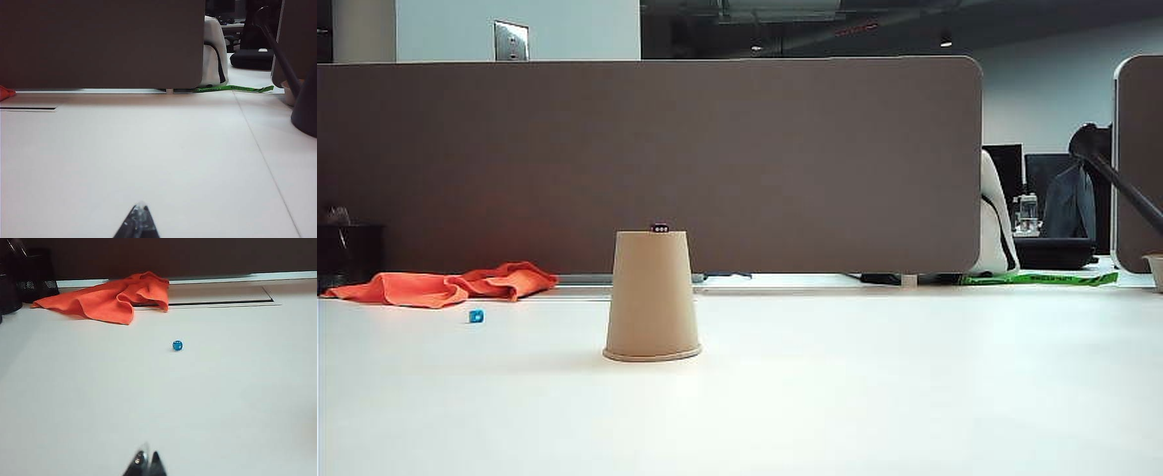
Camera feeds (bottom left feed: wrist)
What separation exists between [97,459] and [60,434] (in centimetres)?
5.5

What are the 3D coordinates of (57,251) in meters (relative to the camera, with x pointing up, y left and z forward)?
(0.236, 0.224, 0.655)

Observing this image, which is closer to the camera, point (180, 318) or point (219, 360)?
point (219, 360)

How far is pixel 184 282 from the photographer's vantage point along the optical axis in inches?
27.56

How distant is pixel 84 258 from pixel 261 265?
1.329ft

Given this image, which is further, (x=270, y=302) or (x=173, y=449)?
(x=270, y=302)

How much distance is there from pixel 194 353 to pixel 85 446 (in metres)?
0.204

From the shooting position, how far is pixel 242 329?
47.9cm

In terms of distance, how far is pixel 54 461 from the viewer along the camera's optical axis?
282mm

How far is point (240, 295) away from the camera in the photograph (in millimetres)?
612

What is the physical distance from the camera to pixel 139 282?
640 millimetres

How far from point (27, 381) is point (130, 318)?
0.212 metres

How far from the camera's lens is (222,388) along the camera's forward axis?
35.3 centimetres

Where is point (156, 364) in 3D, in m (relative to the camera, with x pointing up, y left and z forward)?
(-0.011, 0.003, 0.407)

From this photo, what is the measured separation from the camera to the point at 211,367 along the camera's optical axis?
0.393 meters

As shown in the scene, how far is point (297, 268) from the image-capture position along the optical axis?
0.656 metres

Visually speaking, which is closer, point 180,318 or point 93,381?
point 93,381

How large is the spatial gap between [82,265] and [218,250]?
0.313 m

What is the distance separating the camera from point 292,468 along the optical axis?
254 mm

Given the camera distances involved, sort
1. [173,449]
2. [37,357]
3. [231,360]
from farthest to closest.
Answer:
[37,357]
[231,360]
[173,449]

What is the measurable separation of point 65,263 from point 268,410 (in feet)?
1.829

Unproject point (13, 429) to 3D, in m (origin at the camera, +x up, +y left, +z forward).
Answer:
(-0.077, 0.153, 0.320)

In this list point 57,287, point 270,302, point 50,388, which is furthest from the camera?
point 57,287
